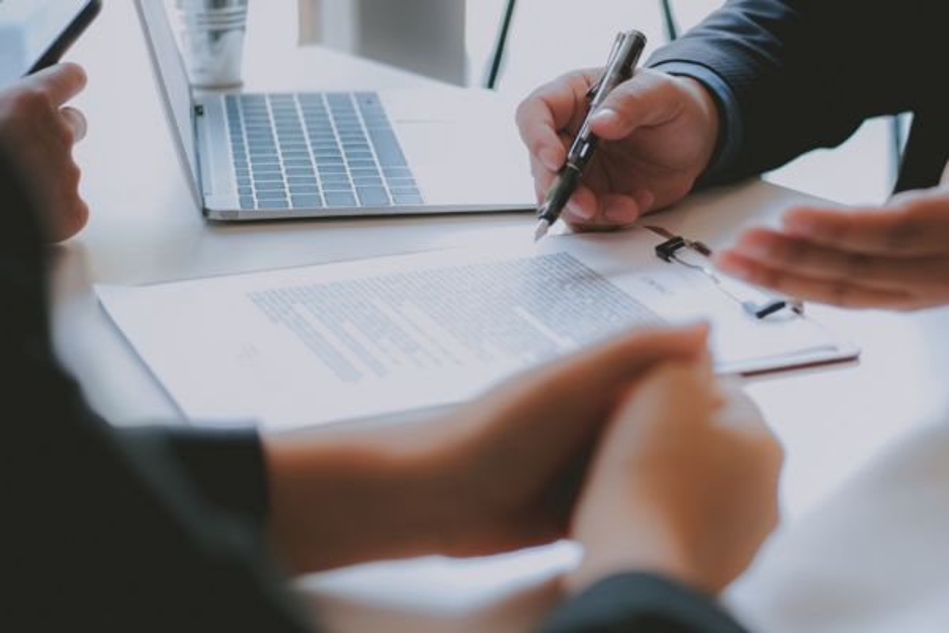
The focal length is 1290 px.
please estimate depth for the spot at pixel x=736, y=420
Roughly is fine. 17 in
how far is the white paper document seen at x=426, y=325 from the pen on table seen at x=586, y=136 in real life
Roughly is fine. 6 in
What's nearer the camera in this picture, the spot at pixel x=821, y=410 or the laptop keyboard seen at x=317, y=152? the spot at pixel x=821, y=410
What is the direct line distance between the spot at pixel x=381, y=195 and the clipboard seen at x=755, y=309? Roughly is fine. 8 in
